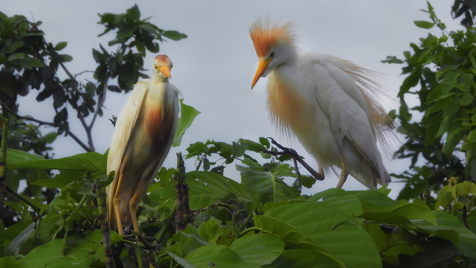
camera range to the large green leaf located at (62, 163): 5.1 feet
the bird perched on branch located at (141, 142) observed depth: 6.4 feet
distance from camera to pixel (119, 146): 6.3 feet
depth at pixel (475, 169): 7.1 feet
pixel (45, 224) range from camera: 4.7 feet
pixel (449, 56) distance to camera: 8.2 feet
